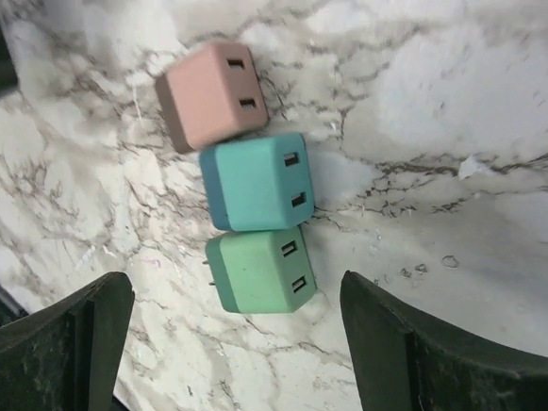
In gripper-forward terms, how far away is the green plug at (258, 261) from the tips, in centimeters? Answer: Roughly 3.0 centimeters
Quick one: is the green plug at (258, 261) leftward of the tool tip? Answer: No
